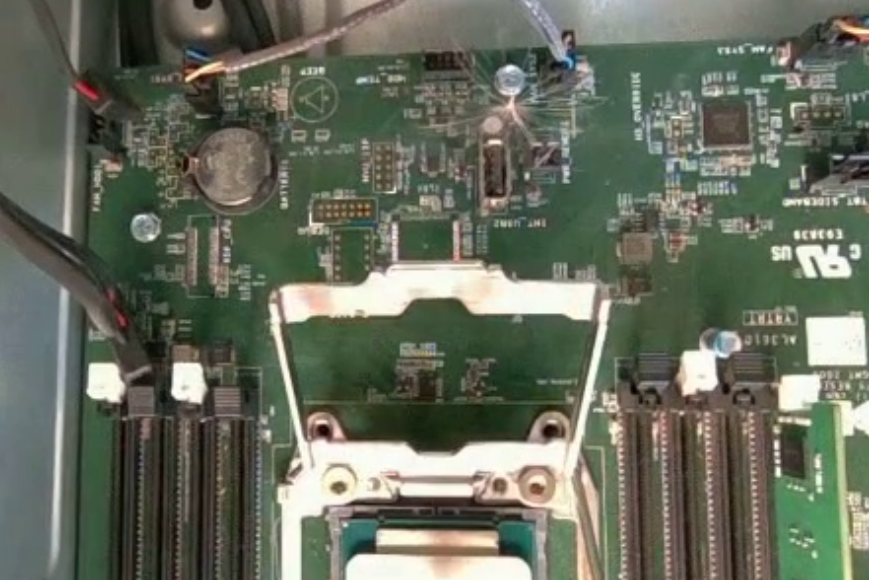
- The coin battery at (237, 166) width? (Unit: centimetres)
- 2.3cm
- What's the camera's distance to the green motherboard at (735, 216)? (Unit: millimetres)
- The camera is 189mm from the green motherboard at (735, 216).
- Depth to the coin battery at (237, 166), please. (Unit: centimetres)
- Roughly 19.8cm.
